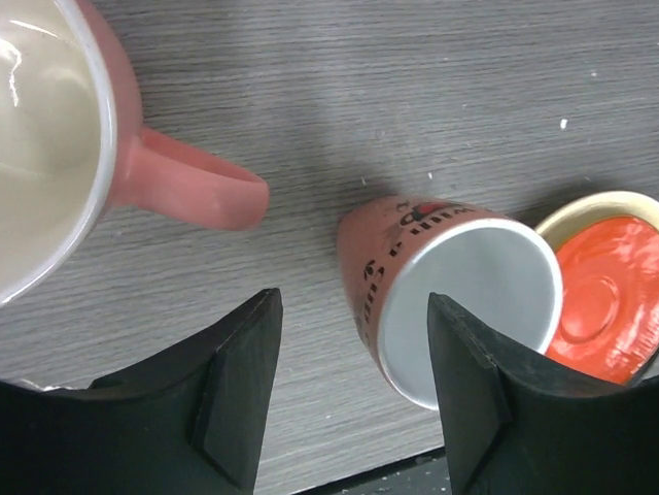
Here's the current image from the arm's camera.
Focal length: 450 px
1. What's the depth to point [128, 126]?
9.4 centimetres.
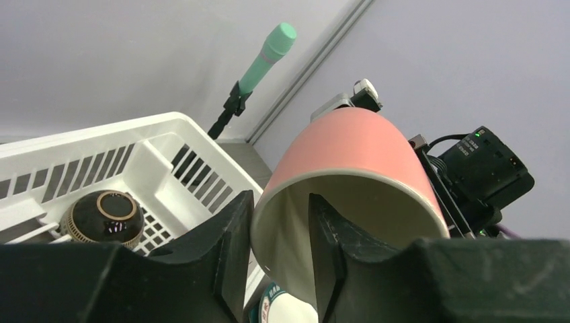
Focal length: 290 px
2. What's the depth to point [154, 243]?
48.8 centimetres.
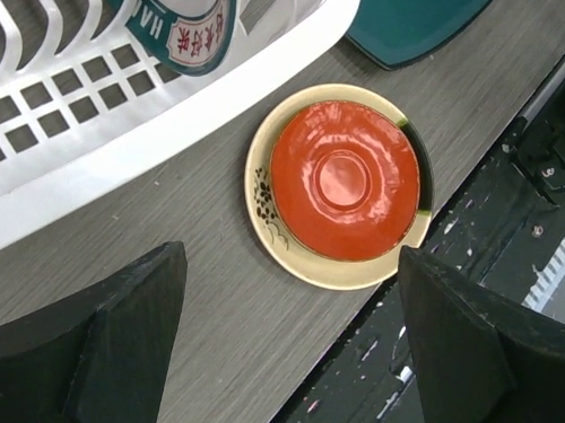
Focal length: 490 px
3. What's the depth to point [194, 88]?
33.0 centimetres.
